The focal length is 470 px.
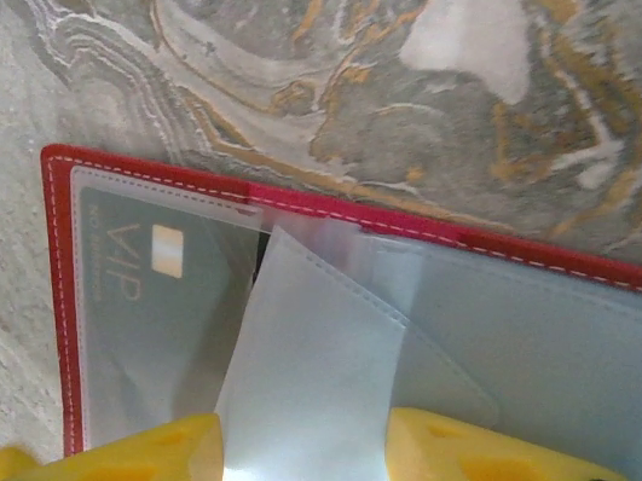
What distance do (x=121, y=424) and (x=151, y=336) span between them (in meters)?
0.037

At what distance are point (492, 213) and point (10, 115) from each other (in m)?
0.129

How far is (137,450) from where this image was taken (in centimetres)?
7.3

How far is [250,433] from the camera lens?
0.110 meters

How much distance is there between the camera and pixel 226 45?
96 mm

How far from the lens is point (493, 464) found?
72 mm

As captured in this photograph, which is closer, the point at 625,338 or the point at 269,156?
the point at 625,338

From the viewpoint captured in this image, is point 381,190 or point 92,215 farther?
point 92,215

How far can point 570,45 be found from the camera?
7.2 centimetres

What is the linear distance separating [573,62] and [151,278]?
100 mm

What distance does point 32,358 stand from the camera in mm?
150

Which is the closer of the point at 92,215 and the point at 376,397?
the point at 376,397

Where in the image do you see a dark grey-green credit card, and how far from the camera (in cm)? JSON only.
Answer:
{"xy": [155, 326], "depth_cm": 12.2}

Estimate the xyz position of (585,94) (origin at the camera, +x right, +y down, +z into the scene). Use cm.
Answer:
(4.0, -2.2, 7.3)

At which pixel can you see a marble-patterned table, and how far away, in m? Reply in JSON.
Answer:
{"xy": [397, 73], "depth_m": 0.084}

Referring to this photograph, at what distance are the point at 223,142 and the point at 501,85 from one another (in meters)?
0.056

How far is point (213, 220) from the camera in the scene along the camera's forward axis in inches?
4.14

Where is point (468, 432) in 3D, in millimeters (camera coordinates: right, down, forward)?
(25, 32, 79)

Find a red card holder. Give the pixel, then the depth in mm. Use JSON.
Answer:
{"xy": [56, 266], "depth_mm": 134}

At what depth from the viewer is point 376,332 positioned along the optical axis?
0.093m
